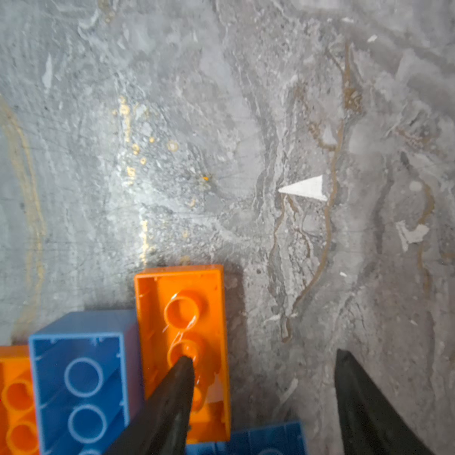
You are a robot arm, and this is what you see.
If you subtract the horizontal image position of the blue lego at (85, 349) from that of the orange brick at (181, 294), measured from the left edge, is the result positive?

yes

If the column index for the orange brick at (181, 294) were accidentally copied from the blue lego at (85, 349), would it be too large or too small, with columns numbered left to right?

too small

